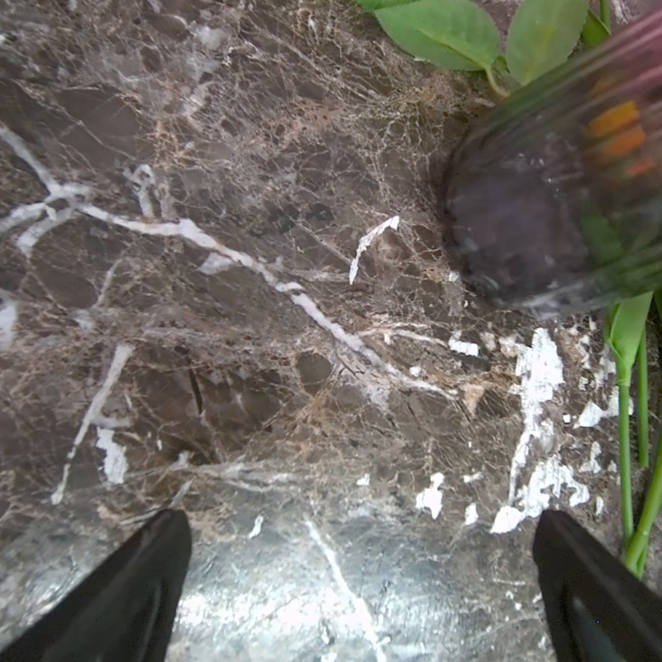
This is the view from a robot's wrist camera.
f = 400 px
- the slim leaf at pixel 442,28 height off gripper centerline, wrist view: 4 inches up
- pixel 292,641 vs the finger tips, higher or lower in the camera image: lower
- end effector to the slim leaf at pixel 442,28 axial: 7 inches
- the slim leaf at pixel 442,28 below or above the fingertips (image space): above
